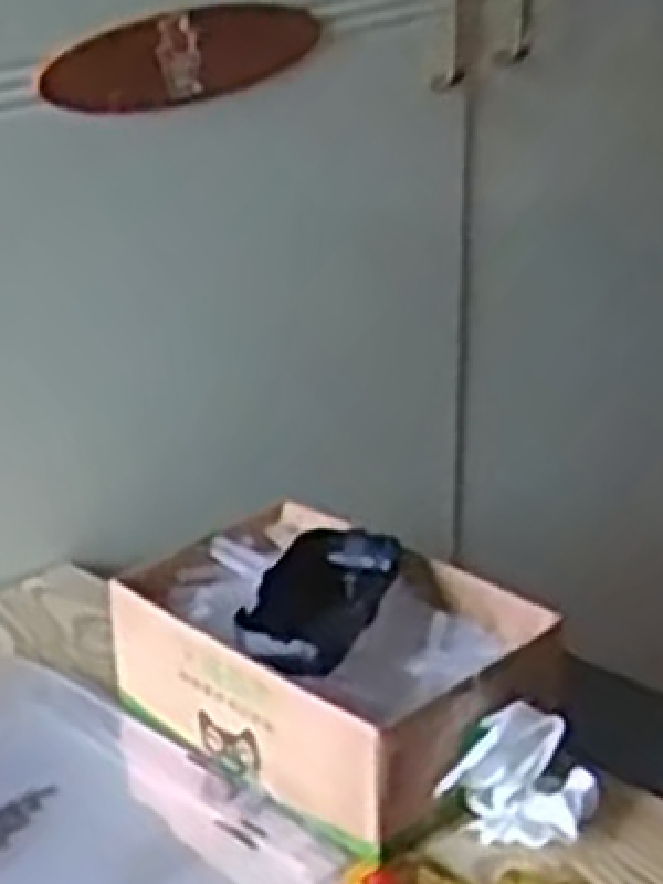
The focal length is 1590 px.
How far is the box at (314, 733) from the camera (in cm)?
74.4
